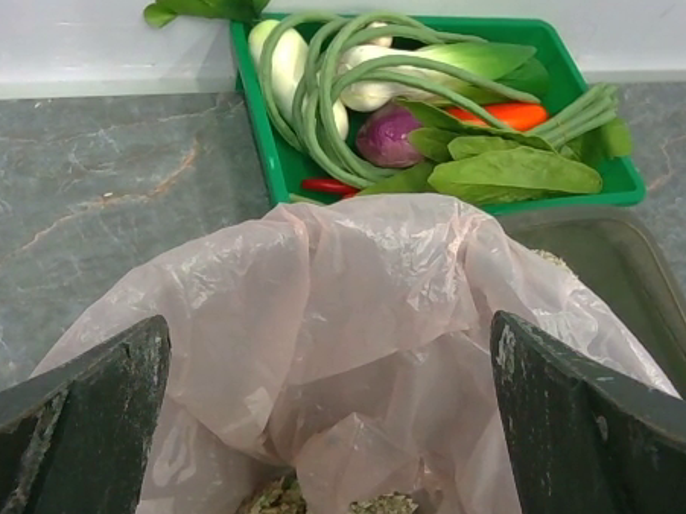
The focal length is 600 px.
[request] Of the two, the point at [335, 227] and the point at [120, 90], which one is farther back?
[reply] point at [120, 90]
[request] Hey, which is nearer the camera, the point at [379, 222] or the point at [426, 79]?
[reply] point at [379, 222]
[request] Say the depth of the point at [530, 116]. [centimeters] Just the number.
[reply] 60.8
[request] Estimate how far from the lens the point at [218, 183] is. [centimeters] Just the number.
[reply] 53.3
